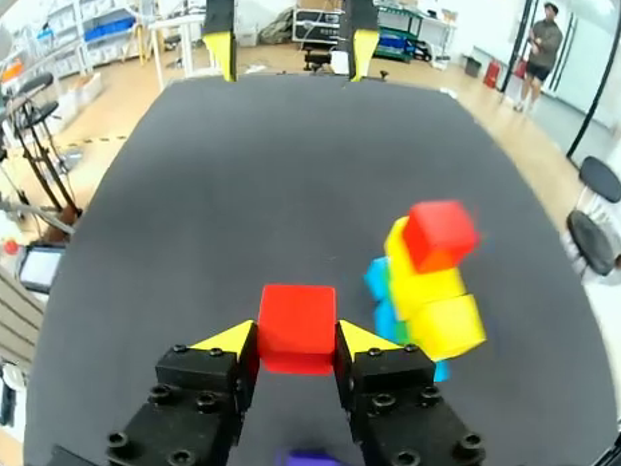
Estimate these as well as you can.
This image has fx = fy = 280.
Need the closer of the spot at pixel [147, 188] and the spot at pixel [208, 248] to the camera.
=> The spot at pixel [208, 248].
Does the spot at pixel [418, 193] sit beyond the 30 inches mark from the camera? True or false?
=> False.
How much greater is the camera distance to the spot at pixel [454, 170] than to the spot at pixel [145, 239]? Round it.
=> Around 5 inches.
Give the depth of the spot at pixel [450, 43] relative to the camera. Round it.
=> Around 134 inches.
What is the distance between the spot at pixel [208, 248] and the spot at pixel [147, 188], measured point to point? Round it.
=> Around 5 inches.
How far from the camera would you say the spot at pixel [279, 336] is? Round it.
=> Around 4 inches.
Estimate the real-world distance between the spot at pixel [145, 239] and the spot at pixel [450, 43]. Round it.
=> Around 198 inches.
